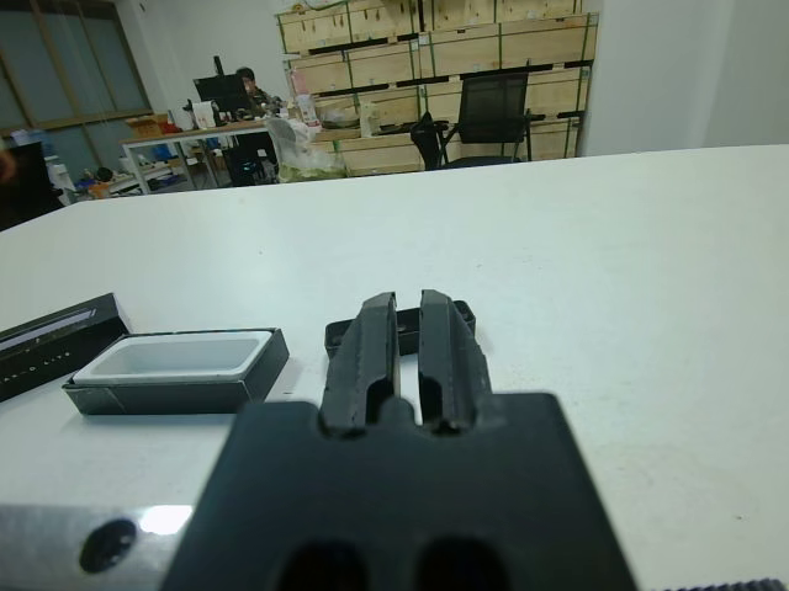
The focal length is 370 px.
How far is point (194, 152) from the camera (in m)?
3.33
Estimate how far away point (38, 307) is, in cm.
35.0
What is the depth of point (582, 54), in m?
2.13
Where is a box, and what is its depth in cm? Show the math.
Location: (201, 372)
Edges: (71, 378), (279, 369)
Size in the image = √((279 - 71)² + (378 - 369)²) = 208 px
Real size ≈ 11.5 cm
Depth = focal length · real size / size in the image = 370 · 11.5 / 208 = 20.5 cm
